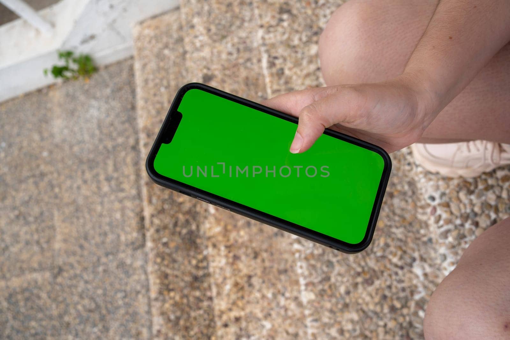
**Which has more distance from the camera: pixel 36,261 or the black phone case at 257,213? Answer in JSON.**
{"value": "pixel 36,261"}

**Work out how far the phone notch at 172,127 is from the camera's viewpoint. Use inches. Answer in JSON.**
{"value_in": 11.9}

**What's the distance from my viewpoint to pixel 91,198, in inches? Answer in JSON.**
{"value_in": 22.9}

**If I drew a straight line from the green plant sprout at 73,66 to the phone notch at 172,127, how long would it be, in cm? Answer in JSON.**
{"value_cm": 41.1}

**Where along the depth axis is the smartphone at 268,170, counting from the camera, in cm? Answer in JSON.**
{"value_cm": 30.5}

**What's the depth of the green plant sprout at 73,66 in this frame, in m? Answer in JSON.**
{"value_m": 0.644}

